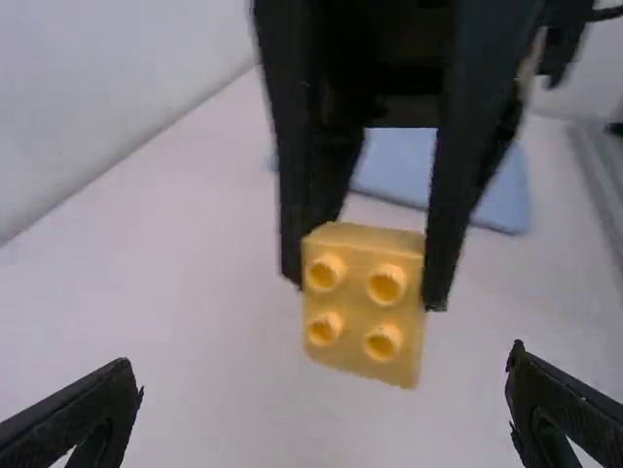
[request] please estimate depth for the yellow block
[A] 2.8 cm [B] 9.5 cm [C] 4.2 cm [D] 6.3 cm
[reply] B
[request] With depth held fixed, what translation aligns the gripper with the yellow block? Give it in cm.
[reply] right 0.8 cm, up 1.5 cm
